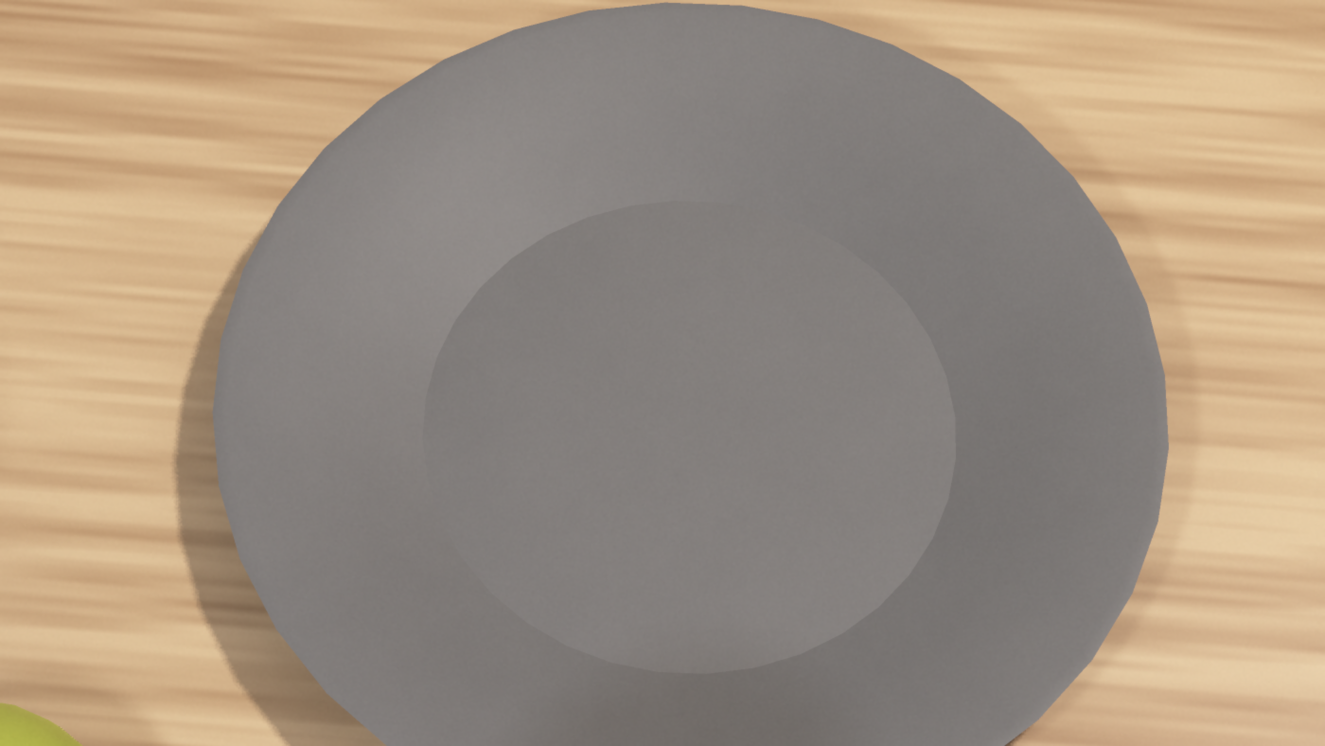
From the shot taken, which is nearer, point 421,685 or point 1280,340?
point 421,685

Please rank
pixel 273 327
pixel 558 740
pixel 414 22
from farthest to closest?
pixel 414 22
pixel 273 327
pixel 558 740

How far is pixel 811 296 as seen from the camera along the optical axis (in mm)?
700

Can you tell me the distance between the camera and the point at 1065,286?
2.262ft

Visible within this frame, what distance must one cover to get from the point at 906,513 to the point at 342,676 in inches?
5.05

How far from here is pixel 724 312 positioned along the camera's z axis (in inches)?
27.47

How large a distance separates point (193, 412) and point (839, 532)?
0.145 m

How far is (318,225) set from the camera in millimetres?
691

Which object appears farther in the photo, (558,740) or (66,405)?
(66,405)

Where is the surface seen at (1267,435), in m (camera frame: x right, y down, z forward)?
(0.134, 0.014, 0.690)

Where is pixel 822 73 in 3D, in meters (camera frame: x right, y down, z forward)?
(0.037, -0.069, 0.714)

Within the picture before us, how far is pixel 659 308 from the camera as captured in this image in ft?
2.290

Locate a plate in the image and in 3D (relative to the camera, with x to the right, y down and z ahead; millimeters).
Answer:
(690,399), at (6, 6, 687)

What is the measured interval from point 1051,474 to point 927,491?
0.027 m

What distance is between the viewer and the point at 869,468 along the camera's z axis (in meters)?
0.680

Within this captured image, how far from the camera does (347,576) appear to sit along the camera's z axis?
2.145ft

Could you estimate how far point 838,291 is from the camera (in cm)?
70.1

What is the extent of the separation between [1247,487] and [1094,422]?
0.039 meters
